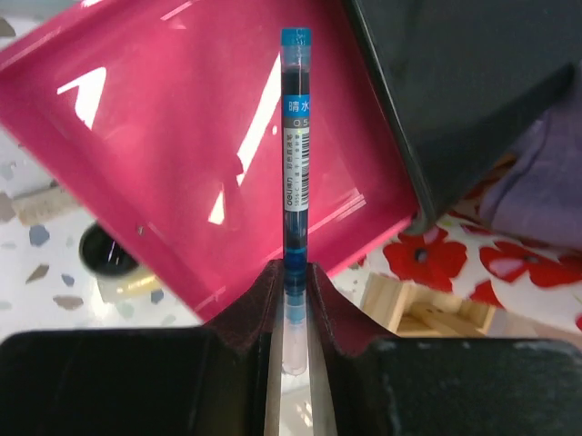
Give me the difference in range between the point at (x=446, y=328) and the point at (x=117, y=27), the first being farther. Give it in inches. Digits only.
12.2
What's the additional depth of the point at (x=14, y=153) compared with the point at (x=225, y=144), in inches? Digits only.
1.8
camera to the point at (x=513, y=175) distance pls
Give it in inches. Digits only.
11.0
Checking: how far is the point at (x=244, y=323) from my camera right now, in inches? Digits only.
3.1
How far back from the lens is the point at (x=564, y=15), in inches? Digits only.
8.0
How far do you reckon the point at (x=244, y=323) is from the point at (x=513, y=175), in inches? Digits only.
10.9
